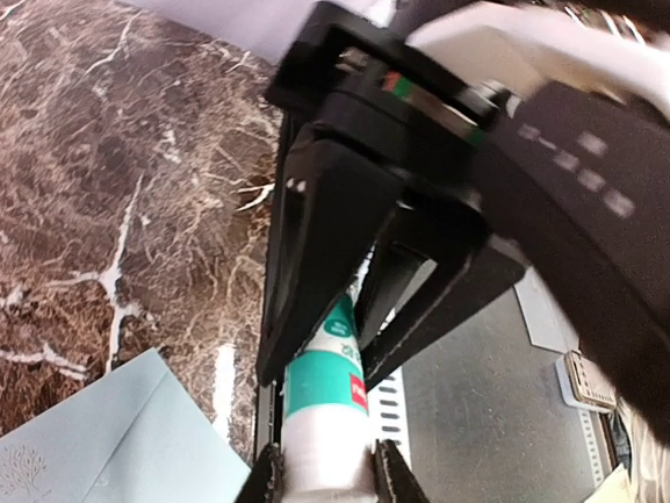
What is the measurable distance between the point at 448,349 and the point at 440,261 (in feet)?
0.966

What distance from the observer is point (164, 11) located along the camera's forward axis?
0.471 meters

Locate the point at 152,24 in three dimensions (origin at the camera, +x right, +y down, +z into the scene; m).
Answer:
(-0.238, -0.299, 0.429)

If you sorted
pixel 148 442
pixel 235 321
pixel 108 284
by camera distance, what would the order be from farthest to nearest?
pixel 235 321
pixel 108 284
pixel 148 442

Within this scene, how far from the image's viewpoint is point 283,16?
1.747 feet

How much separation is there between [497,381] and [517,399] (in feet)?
0.124

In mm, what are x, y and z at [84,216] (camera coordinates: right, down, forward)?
(-178, -24, 244)

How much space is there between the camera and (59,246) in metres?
0.222

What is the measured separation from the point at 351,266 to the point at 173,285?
20.0cm

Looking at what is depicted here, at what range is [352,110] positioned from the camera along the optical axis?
8.2cm

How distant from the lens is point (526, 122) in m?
0.048

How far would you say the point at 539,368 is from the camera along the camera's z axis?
453mm

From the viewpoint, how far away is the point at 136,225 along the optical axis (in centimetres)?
26.7

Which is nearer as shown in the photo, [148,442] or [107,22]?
[148,442]

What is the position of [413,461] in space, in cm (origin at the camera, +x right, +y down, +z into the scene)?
(6.2, 16.3, 27.7)

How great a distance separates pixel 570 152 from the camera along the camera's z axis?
1.50 inches

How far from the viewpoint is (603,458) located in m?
0.434

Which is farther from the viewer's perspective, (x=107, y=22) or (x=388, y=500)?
(x=107, y=22)

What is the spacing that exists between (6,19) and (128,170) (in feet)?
0.945

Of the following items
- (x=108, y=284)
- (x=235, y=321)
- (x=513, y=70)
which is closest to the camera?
(x=513, y=70)

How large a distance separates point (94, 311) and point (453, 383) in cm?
30.7

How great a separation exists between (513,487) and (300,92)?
391 mm

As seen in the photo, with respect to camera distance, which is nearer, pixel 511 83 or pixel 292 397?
pixel 511 83
